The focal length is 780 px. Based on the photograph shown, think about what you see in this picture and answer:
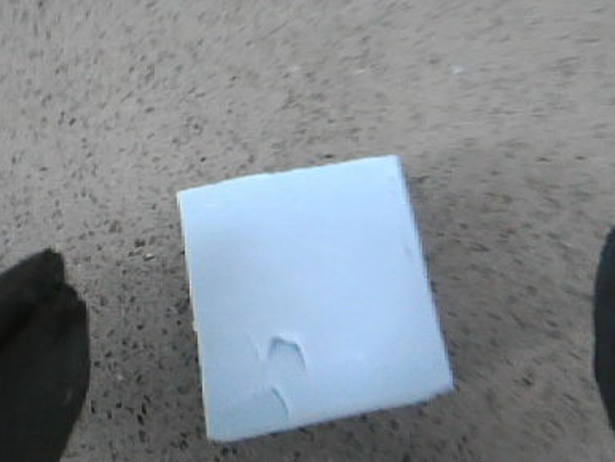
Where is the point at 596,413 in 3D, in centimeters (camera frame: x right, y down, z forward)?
(9.1, 5.7, 25.0)

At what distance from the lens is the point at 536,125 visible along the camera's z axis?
27.7cm

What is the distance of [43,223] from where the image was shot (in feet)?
0.86

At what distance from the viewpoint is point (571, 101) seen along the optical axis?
280 millimetres

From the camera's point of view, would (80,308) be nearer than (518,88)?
Yes

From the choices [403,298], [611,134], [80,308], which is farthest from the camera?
[611,134]

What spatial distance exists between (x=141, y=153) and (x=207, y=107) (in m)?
0.03

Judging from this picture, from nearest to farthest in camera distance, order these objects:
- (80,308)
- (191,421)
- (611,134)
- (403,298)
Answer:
(80,308)
(403,298)
(191,421)
(611,134)

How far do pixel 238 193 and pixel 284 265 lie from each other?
0.02 metres

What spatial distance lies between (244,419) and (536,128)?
0.15 m

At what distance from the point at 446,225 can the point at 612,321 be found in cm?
16.7

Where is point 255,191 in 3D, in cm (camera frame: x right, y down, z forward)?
(-1.3, -1.0, 20.5)

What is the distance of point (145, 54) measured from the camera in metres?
0.28

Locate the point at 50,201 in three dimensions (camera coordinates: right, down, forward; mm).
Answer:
(-84, -10, 263)

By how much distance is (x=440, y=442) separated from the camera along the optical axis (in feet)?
0.81

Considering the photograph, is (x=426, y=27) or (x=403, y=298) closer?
(x=403, y=298)

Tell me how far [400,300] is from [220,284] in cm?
4.5

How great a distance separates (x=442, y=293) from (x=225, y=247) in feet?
0.29

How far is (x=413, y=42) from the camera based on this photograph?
11.20 inches

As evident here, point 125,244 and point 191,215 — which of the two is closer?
point 191,215

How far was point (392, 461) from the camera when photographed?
9.63 inches

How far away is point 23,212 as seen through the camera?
0.858 feet

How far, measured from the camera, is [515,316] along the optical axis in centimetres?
25.8
